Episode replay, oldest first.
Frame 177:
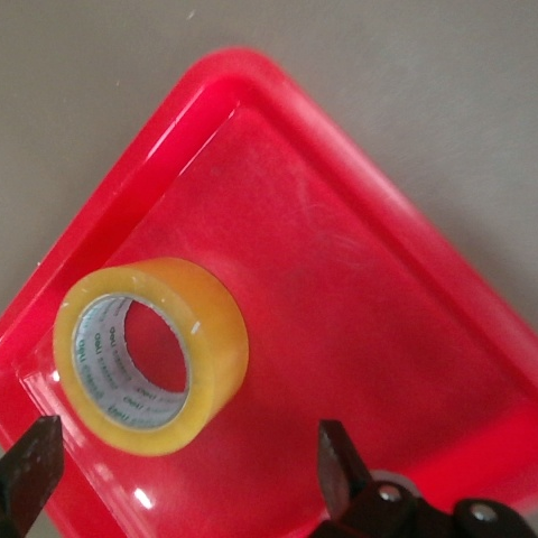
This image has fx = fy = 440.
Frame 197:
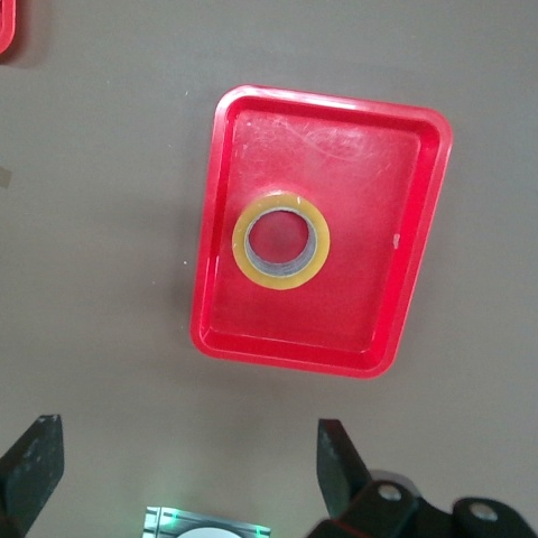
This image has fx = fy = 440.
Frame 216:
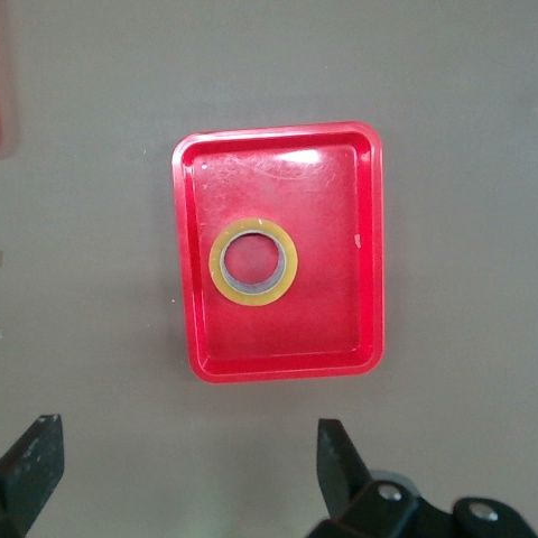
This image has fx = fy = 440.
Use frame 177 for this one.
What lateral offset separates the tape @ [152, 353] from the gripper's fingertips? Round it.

0.04 m left

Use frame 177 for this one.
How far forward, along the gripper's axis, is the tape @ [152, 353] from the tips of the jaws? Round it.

0.14 m

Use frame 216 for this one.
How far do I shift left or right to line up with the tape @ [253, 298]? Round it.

0.05 m right

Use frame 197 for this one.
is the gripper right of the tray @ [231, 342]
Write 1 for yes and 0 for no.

0

